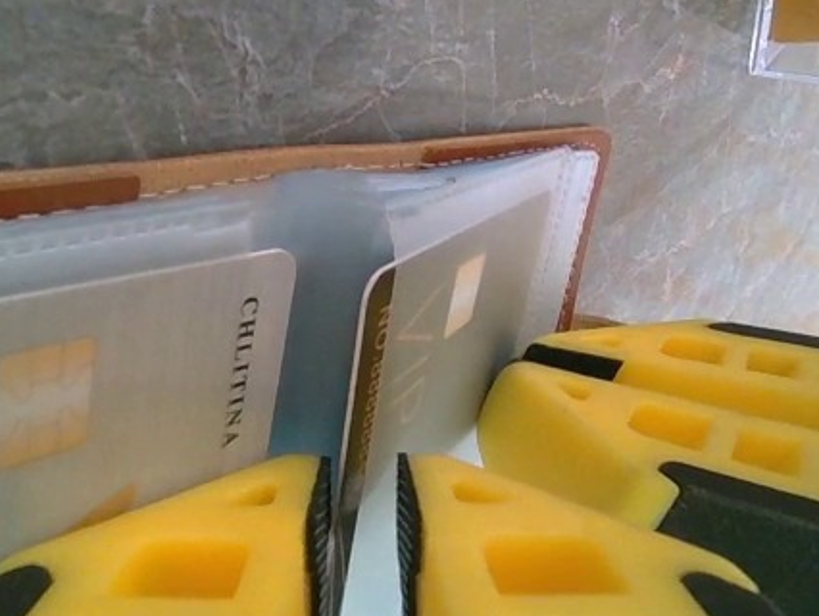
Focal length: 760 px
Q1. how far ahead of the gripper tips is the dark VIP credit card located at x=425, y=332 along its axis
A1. 1.1 centimetres

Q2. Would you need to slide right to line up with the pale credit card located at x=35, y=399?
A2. no

